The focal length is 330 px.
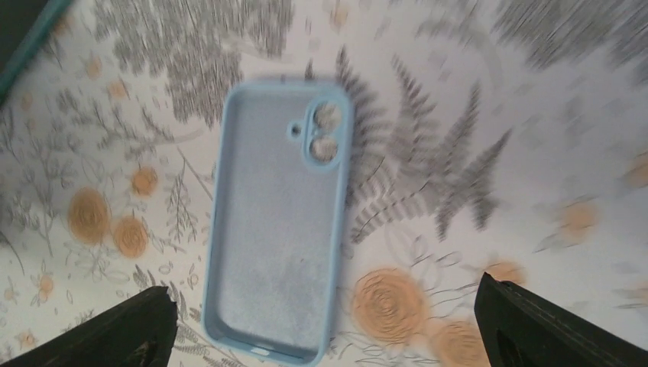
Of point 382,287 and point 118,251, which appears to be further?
point 118,251

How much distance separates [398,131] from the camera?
173 millimetres

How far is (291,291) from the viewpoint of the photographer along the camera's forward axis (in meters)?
0.189

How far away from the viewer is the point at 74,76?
23.7cm

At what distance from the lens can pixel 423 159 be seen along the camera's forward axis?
16.9 centimetres

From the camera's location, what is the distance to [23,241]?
0.250 m

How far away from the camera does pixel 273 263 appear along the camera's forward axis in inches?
7.56

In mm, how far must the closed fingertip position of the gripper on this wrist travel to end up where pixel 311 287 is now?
94

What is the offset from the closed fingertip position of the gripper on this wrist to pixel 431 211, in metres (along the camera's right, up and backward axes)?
(0.052, 0.021, -0.073)

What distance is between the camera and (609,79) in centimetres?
14.7

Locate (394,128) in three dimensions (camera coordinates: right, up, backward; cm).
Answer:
(3.7, 3.0, -17.3)

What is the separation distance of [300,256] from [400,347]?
71 millimetres

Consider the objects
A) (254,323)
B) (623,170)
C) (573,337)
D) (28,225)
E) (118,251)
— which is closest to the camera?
(573,337)

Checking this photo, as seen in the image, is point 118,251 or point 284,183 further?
point 118,251

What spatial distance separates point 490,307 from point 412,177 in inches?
3.38

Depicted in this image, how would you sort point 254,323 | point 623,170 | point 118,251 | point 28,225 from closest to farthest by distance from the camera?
point 623,170
point 254,323
point 118,251
point 28,225

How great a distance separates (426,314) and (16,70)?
335 mm

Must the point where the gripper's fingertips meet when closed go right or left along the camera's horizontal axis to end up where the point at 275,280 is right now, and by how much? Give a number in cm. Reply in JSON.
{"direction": "left", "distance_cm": 3.1}

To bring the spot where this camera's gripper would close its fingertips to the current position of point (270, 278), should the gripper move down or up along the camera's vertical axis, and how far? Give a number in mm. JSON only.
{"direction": "down", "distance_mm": 20}

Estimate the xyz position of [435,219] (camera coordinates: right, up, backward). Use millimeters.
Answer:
(56, -17, -168)

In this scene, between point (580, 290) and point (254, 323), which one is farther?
point (254, 323)

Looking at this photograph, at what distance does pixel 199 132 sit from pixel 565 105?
7.84 inches

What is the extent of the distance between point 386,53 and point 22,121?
0.278 m

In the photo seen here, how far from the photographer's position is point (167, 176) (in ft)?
0.700

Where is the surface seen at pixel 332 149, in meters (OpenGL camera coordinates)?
(0.004, 0.021, -0.183)

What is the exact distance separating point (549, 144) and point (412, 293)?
98 mm

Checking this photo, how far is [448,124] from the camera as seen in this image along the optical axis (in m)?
0.166
